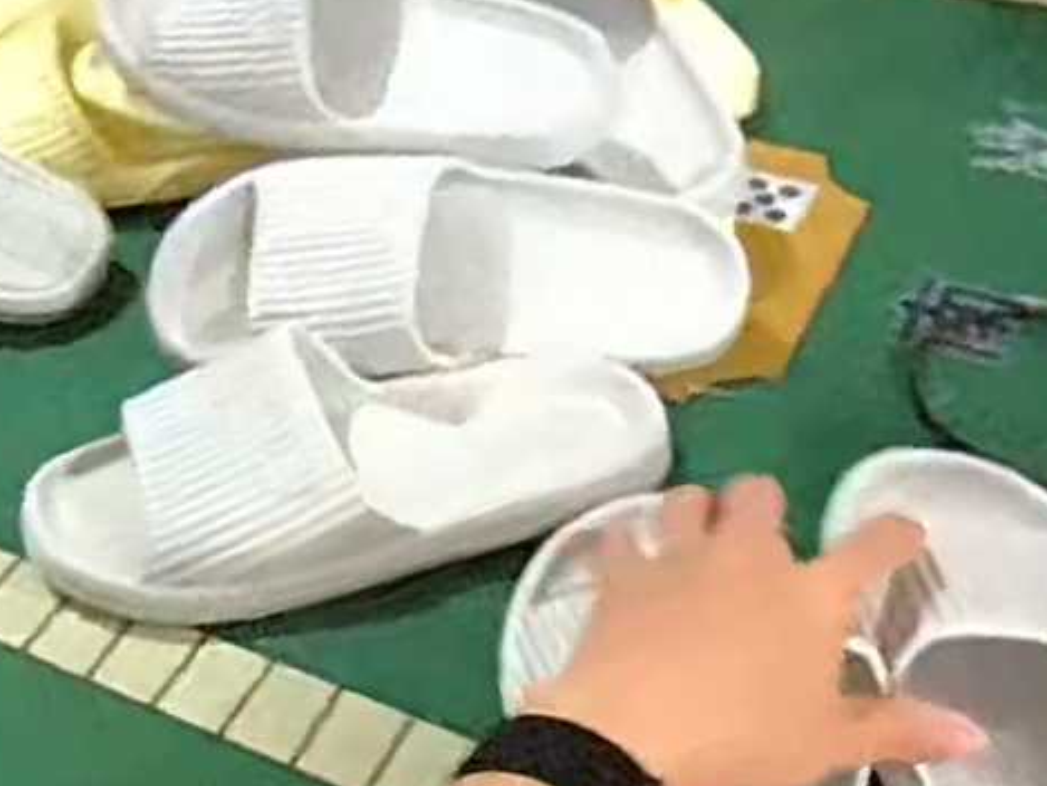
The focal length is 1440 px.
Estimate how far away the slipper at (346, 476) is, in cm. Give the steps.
Opposite edges: (27, 559), (649, 382)
Actual size parallel to the image plane ≈ 26.4 cm
Size in the image = sqrt((649 - 27)^2 + (559 - 382)^2) = 647 px
Distance from the camera = focal length * actual size / size in the image = 1440 * 26.4 / 647 = 58.8 cm
